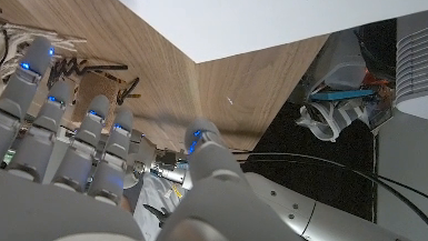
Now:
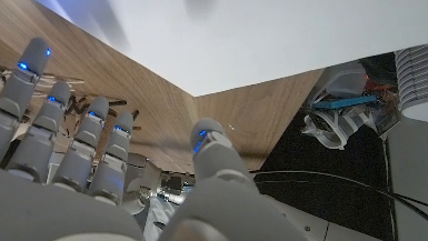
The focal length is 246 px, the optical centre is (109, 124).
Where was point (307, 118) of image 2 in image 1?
[303, 109]
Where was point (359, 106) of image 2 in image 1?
[355, 99]
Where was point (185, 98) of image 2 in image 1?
[187, 64]
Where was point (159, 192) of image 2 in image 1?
[153, 168]
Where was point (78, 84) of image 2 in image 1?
[80, 44]
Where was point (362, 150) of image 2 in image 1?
[353, 143]
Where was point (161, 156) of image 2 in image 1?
[157, 131]
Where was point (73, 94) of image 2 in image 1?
[75, 55]
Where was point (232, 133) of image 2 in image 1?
[230, 109]
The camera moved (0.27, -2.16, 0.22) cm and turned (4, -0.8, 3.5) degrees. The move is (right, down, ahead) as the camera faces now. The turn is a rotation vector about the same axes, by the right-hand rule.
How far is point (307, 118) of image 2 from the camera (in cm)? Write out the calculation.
Match in image 1: (303, 109)
Lens distortion: small
Corrected for the turn = (303, 109) rotated by (-4, 0.8, -3.5) degrees = (307, 114)
Parallax in y = 114 - 118 = -4 px, too small to triangulate
Depth by eye ≈ 151.7 cm
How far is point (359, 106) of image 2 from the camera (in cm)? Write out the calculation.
Match in image 1: (355, 99)
Lens distortion: small
Corrected for the turn = (355, 99) rotated by (-4, 0.8, -3.5) degrees = (359, 101)
Parallax in y = 101 - 106 = -5 px, too small to triangulate
Depth by eye ≈ 126.5 cm
